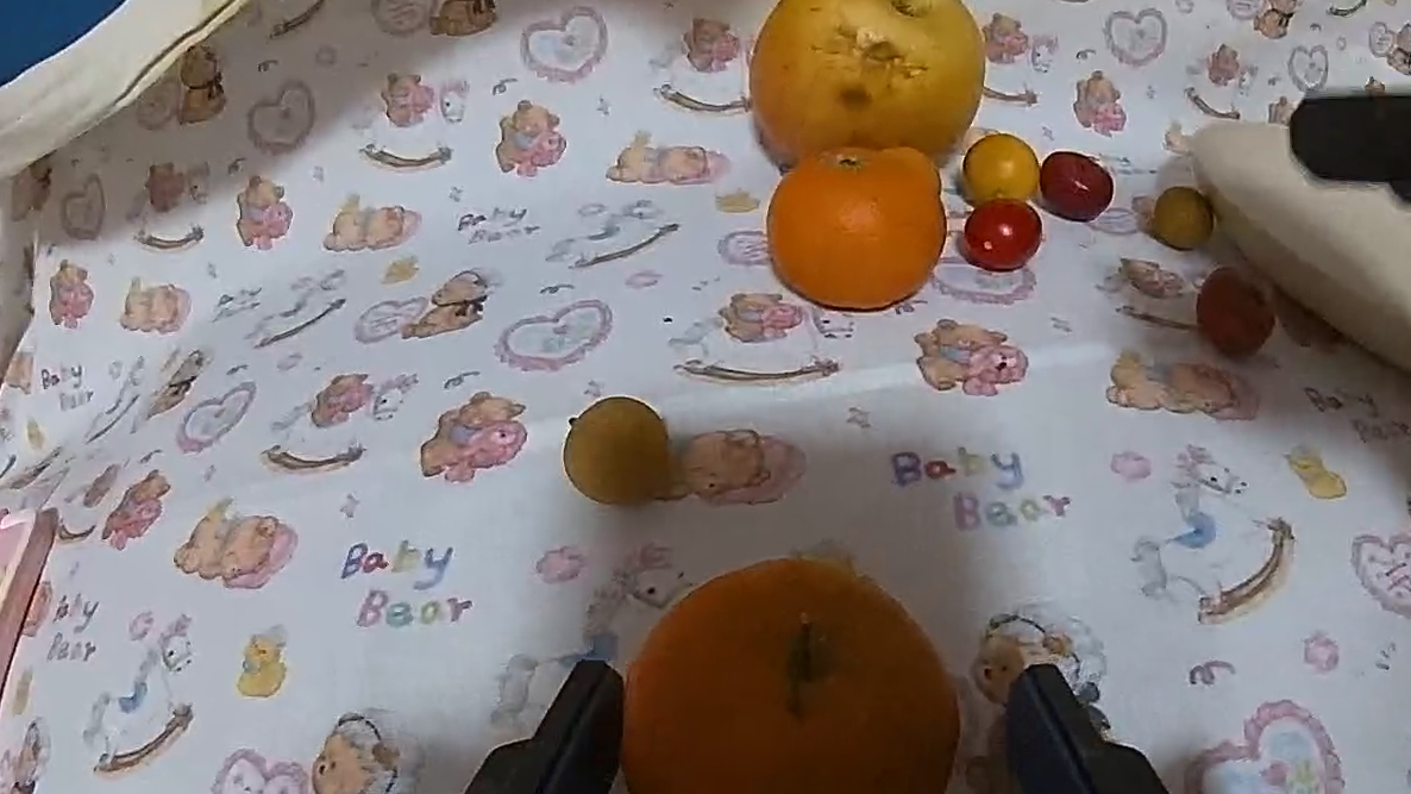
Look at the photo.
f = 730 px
How much jaw opening does the small olive fruit at (x=616, y=449) require, in centimeters? Round it. Digits only.
2
If you stretched a string from the small olive fruit at (x=616, y=449) straight to the counter at (x=1409, y=643), how long would it be, in centimeters? Round it. Digits only.
19
Tell which is farther away: the big yellow apple at (x=867, y=54) or the small olive fruit at (x=616, y=449).
big yellow apple
